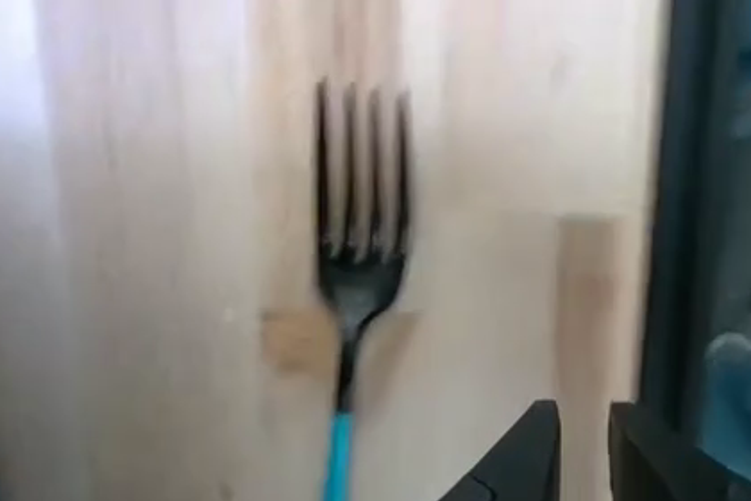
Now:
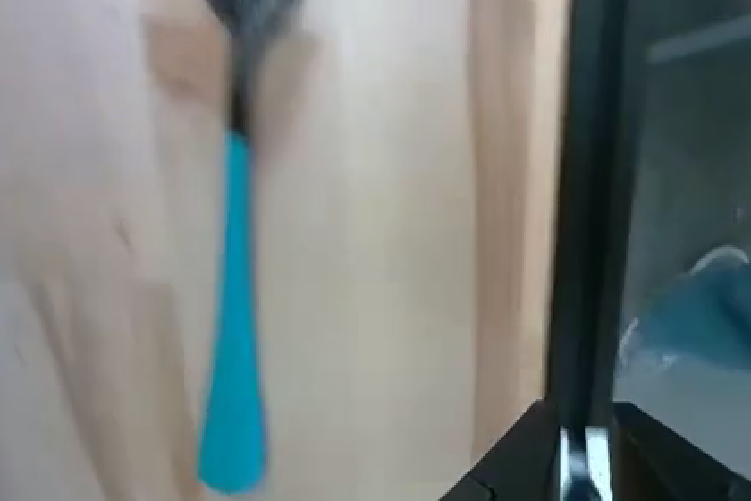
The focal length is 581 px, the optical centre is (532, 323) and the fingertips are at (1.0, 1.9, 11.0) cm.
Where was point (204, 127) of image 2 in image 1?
[311, 395]
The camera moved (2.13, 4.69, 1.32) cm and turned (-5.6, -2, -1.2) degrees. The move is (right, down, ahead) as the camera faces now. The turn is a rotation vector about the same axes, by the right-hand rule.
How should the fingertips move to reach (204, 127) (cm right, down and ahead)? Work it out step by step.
In image 1: (311, 395)
Lens distortion: small
With the camera's turn undone = (311, 395) rotated by (5.6, 2, 1.2) degrees = (335, 333)
Parallax in y = 333 - 127 = 206 px
Pixels from centre = 333 - 323 = 10 px
Depth = (focal length * move down - pixels from centre * move ahead) / parallax = (581 * 4.69 - 10 * 1.32) / 206 = (2724.89 - 13.2) / 206 = 2711.69 / 206 = 13.2 cm
Right of the camera = (x - centre x) * depth / focal length = (204 - 532) * 13.2 / 581 = -7.5 cm
Down from the camera = (y - centre y) * depth / focal length = (127 - 323) * 13.2 / 581 = -4.5 cm
From the fingertips = (right, down, depth) - fingertips = (-7.5, -4.5, 13.2) - (1.0, 1.9, 11.0) = (-8.5, -6.4, 2.2) cm
Between the fingers? no
